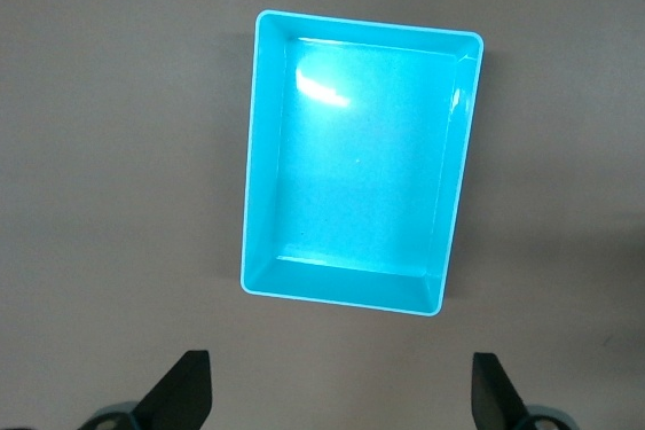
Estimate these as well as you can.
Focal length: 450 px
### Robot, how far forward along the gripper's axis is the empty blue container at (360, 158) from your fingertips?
Looks like 43.8 cm.

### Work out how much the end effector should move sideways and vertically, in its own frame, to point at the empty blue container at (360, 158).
It's 0.2 cm to the left and 9.2 cm up.

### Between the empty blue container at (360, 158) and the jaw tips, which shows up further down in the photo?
The jaw tips are further down in the photo.

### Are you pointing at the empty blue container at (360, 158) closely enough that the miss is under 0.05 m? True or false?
False.

